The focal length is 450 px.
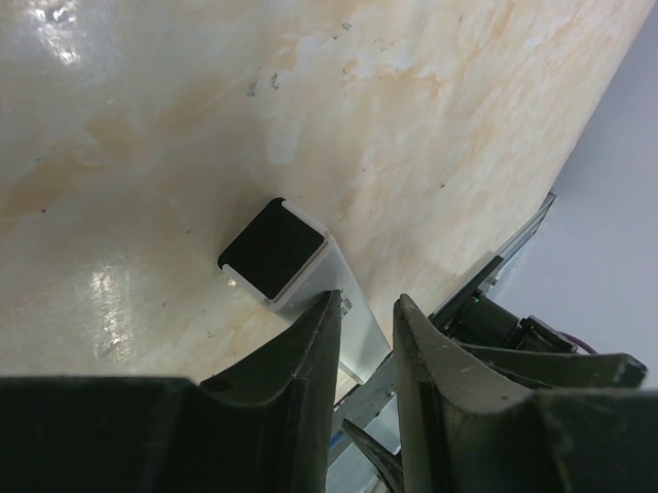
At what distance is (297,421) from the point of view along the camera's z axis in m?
0.072

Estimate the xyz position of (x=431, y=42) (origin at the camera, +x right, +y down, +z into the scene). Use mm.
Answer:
(38, -75, 160)

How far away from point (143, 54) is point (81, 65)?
0.037 feet

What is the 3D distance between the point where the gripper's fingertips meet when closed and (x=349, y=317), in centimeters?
2.3

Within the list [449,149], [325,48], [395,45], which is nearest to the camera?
[325,48]

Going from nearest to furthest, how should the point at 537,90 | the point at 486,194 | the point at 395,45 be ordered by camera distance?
the point at 395,45 < the point at 537,90 < the point at 486,194

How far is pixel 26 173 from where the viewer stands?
8.3 centimetres

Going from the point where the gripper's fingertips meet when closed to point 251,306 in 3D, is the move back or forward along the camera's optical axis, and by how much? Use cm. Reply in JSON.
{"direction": "forward", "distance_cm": 1.9}

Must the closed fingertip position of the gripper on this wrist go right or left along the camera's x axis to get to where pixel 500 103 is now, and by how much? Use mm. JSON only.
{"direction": "right", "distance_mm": 89}

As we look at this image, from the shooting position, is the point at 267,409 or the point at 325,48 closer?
the point at 267,409

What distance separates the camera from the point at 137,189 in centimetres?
10.2

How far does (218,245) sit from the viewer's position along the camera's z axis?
0.441ft

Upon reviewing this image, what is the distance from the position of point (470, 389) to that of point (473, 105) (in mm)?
189

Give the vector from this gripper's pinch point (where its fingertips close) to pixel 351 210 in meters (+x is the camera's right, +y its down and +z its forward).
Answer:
(-0.002, -0.035, 0.037)

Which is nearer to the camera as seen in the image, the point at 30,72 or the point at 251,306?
the point at 30,72

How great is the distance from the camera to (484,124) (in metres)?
0.253

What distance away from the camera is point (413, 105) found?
0.177 meters

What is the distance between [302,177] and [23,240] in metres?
0.080

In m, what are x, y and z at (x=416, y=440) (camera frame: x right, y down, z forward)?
(0.017, 0.037, 0.084)

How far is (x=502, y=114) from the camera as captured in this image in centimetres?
26.8

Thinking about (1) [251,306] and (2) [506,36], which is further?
(2) [506,36]

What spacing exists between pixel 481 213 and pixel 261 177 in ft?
0.912

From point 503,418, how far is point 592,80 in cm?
50.3

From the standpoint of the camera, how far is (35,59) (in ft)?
0.243

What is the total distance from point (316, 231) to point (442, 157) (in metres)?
0.125

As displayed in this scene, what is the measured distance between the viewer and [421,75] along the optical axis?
169mm

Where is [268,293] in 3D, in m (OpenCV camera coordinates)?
(-0.017, 0.013, 0.128)
